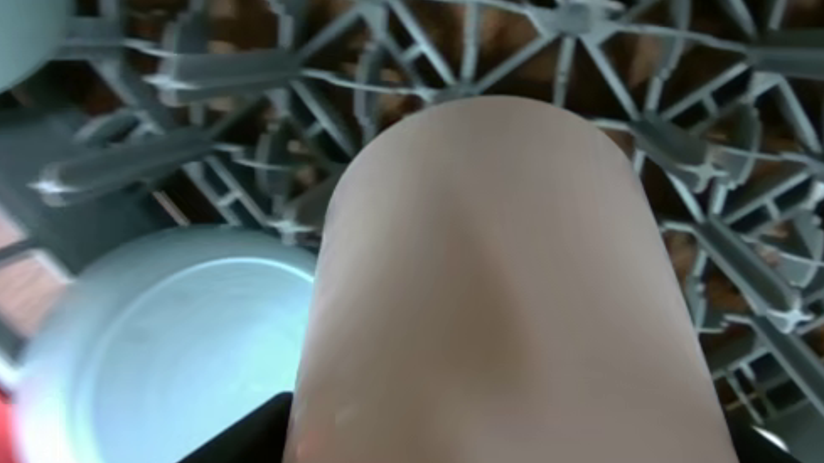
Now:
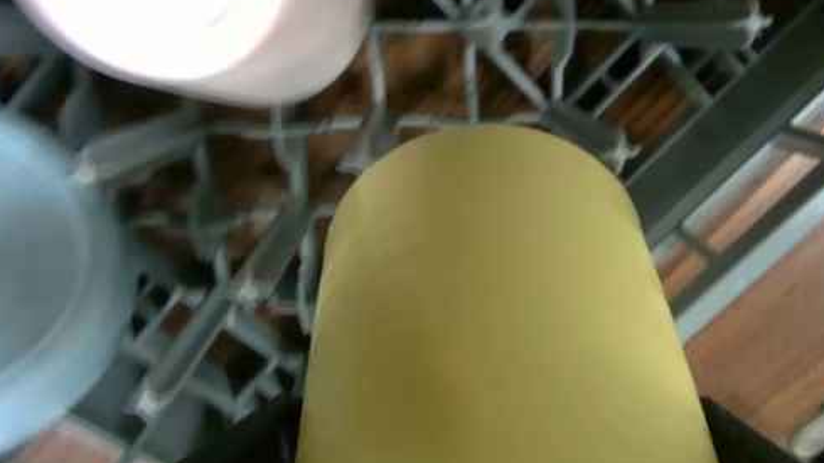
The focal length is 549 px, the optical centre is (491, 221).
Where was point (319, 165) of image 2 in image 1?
hidden
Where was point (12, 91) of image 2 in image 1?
[300, 200]
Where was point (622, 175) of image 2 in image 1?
[810, 380]
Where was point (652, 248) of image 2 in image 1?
out of view
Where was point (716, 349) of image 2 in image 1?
out of view
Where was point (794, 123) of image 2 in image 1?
out of view
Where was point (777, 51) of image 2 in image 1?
out of view
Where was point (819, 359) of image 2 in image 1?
out of view
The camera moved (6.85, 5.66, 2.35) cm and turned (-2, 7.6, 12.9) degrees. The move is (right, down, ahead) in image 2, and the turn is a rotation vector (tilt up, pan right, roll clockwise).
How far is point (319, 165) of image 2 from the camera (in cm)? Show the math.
In image 1: hidden, so can't triangulate
Depth ≈ 24.2 cm
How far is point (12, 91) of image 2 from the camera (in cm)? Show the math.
In image 1: (300, 200)
Lens distortion: small
With the camera's turn undone = (300, 200) rotated by (2, -7.6, -12.9) degrees = (212, 233)
Shift in x = 212 - 12 = 200 px
Pixels from centre = 212 - 491 = -279 px
Depth = (focal length · move right - pixels from centre · move ahead) / shift = (549 · 6.85 - (-279) · 2.35) / 200 = (3760.65 - (-655.65)) / 200 = 4416.3 / 200 = 22.1 cm
